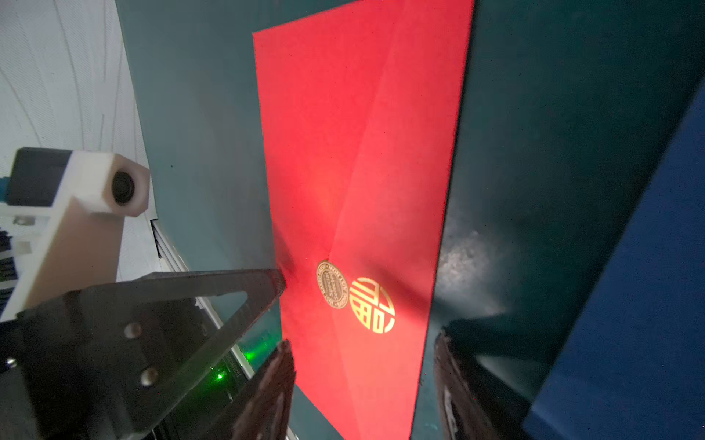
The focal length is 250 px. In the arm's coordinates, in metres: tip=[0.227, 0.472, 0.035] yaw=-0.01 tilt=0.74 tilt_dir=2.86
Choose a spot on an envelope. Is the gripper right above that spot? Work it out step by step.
Envelope: pixel (361, 69)
Going straight down, the gripper lands at: (387, 330)
Offset right in the picture ≈ -0.013 m
Offset up in the picture ≈ 0.098 m
Picture right, in the arm's axes = (cos(yaw), sin(yaw)) = (cos(-0.01), sin(-0.01)) = (1.000, -0.010)
Picture up, in the arm's axes = (-sin(yaw), cos(yaw)) = (0.010, 1.000)
Move = offset right × picture right + offset up × picture up = -0.013 × (1.000, -0.010) + 0.098 × (0.010, 1.000) = (-0.012, 0.098) m
Goal = tip + move = (0.227, 0.472) + (-0.012, 0.098) = (0.215, 0.570) m
Length of the move = √((-0.012)² + 0.098²) = 0.099 m
Lined up (within 0.02 m)? 0.099 ≥ 0.02, so no
